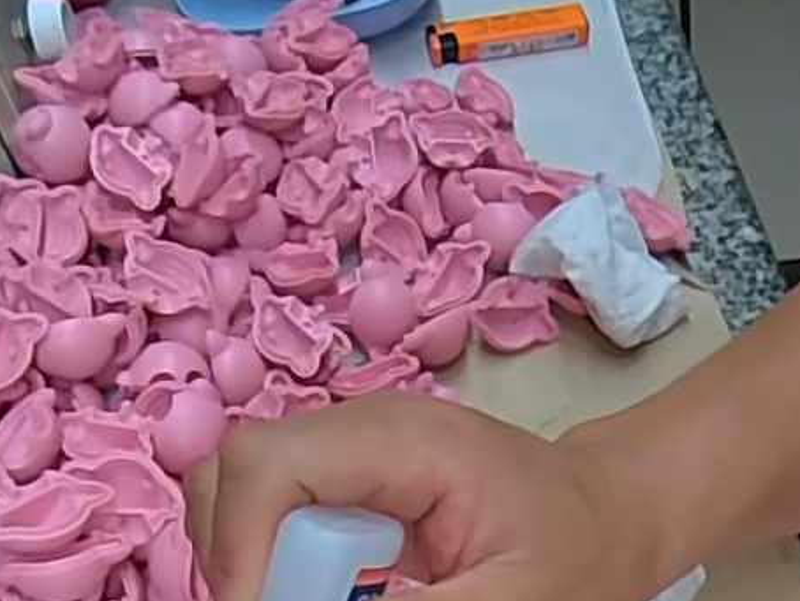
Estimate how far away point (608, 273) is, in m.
0.37
